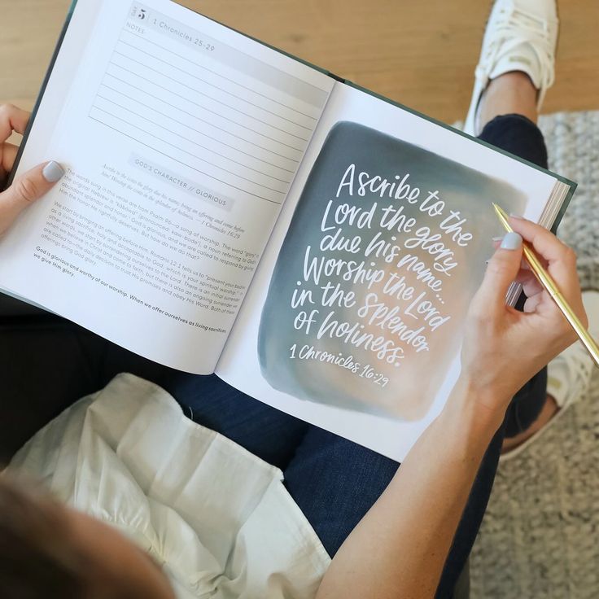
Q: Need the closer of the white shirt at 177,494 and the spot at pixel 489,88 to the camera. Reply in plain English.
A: The white shirt at 177,494 is closer.
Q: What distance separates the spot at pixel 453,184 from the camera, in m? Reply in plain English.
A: Somewhere near 0.605 m.
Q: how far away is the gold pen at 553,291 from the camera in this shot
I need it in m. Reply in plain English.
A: 0.564 m, roughly.
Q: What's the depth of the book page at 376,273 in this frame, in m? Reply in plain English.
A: Estimated at 0.616 m.
